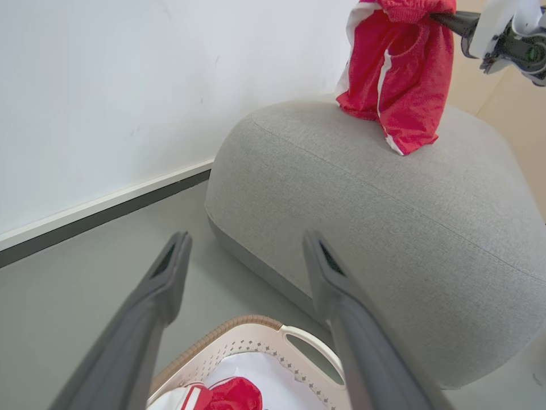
From the camera's viewpoint, the farther of point x=428, y=114 and point x=216, y=81 is point x=216, y=81.
Of point x=545, y=183 and point x=89, y=130, the one with the larger depth is point x=545, y=183.
The range from the camera to point x=237, y=134 is 50.0 centimeters.
The camera is separated from point x=311, y=66 by 107.8 centimeters.
Measured in 3D, the distance from point x=545, y=183 to point x=311, y=66 is 123.1 centimeters.
The depth of point x=348, y=189 is 42.4 centimeters.
